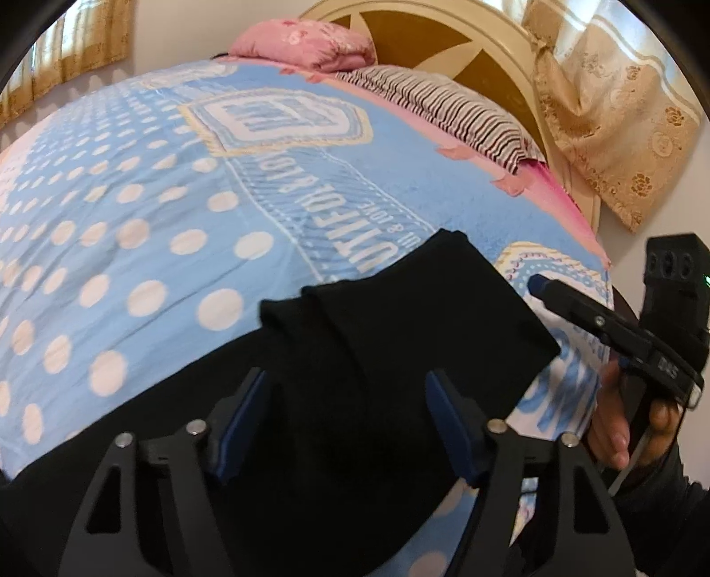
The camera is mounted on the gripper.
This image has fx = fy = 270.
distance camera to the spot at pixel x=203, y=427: 0.07 m
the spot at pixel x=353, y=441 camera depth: 0.12 m
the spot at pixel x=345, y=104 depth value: 0.47 m
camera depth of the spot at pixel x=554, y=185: 0.58 m
